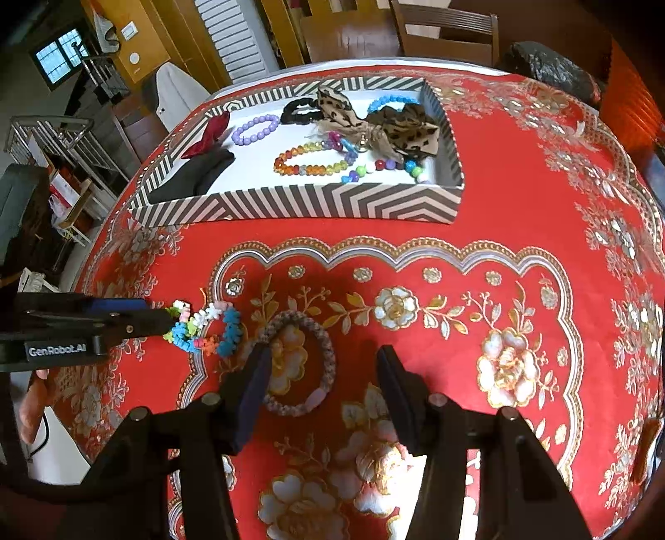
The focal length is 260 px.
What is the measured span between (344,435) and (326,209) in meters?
0.15

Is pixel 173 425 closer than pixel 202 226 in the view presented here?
Yes

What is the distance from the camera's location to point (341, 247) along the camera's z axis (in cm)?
17.4

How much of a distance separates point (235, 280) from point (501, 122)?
0.36 metres

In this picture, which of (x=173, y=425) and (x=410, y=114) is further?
(x=410, y=114)

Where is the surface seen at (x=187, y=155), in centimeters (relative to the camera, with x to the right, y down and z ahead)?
(-15.4, -14.8, 23.7)

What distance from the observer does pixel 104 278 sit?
0.780ft

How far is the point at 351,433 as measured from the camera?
11.9 centimetres

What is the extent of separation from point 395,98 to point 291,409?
13.85 inches

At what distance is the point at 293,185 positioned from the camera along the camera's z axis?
0.524 feet

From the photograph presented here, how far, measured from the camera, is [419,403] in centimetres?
7.6

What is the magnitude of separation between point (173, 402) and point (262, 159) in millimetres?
246

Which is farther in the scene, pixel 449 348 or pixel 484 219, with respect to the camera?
pixel 484 219

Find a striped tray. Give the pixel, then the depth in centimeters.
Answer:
(299, 206), 17.9 centimeters

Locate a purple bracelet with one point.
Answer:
(254, 129)

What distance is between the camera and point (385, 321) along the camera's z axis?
0.474 ft

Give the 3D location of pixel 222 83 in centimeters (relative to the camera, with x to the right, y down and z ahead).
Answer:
(-46.2, -94.1, 84.8)

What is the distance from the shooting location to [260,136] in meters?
0.27

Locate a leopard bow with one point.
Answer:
(399, 129)

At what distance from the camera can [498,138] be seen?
19.8 cm

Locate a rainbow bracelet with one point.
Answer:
(311, 160)

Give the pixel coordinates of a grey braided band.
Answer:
(301, 366)
